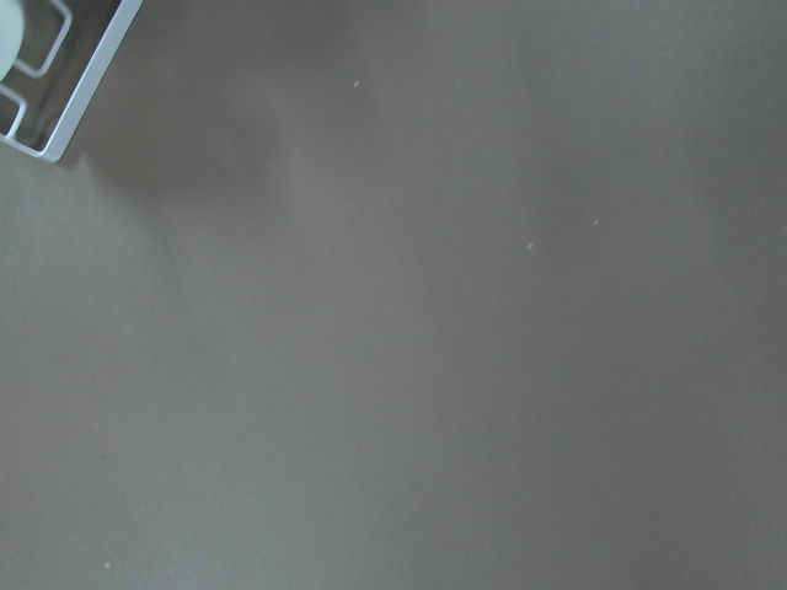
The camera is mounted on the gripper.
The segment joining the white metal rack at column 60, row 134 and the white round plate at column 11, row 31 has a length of 0.089 m.
